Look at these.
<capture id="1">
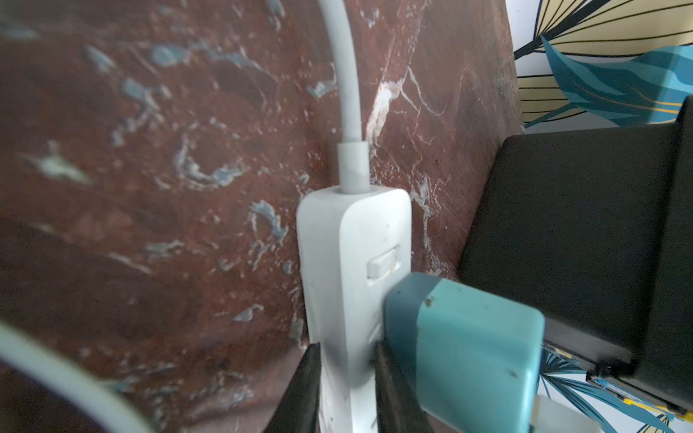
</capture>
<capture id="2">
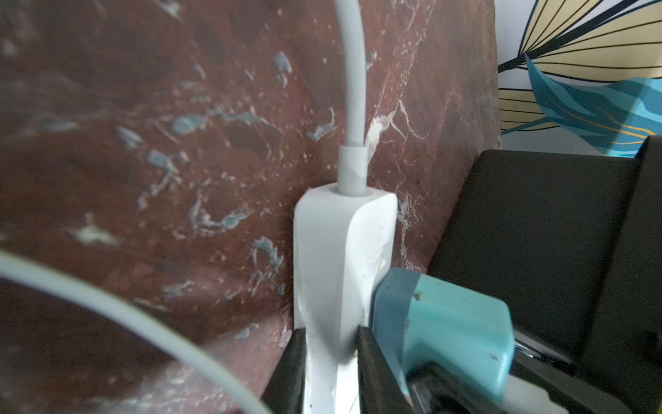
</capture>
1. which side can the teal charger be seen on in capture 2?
Right
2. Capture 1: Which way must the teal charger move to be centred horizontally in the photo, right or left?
Left
